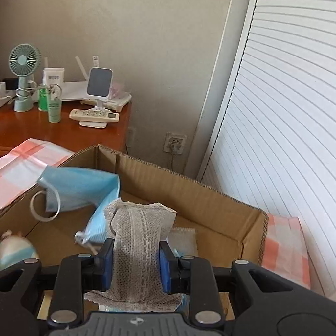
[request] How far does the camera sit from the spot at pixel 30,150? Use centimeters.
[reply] 41 centimeters.
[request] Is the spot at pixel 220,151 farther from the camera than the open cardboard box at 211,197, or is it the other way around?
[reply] The spot at pixel 220,151.
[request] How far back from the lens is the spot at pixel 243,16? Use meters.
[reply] 0.71 meters.
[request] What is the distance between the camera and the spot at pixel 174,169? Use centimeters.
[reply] 110 centimeters.
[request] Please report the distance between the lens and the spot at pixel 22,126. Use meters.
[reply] 0.59 meters.
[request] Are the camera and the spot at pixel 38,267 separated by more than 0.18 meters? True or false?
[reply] False.
